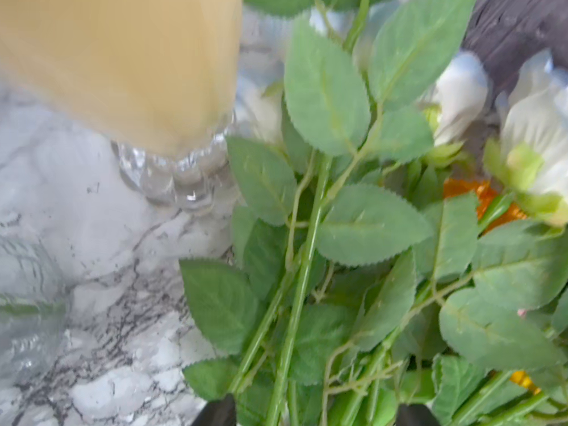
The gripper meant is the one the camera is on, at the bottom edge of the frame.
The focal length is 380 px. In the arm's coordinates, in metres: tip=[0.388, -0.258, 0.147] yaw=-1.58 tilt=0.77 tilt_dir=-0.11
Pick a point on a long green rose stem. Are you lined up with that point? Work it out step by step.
Long green rose stem: at (326, 160)
Spot straight below the gripper: (297, 379)
Gap right in the image ≈ 0.010 m
Gap up in the image ≈ 0.085 m
Image right, in the arm's axes = (cos(yaw), sin(yaw)) = (cos(-1.58), sin(-1.58)) = (-0.009, -1.000)
Image up, in the arm's axes = (-sin(yaw), cos(yaw)) = (1.000, -0.009)
Move = gap right * image right + gap up * image up = 0.010 * (-0.009, -1.000) + 0.085 * (1.000, -0.009) = (0.085, -0.011) m
New position = tip + move = (0.388, -0.258) + (0.085, -0.011) = (0.473, -0.269) m
Distance to move = sqrt(0.085^2 + (-0.011)^2) = 0.086 m
Lined up (within 0.02 m)? 0.086 >= 0.02, so no
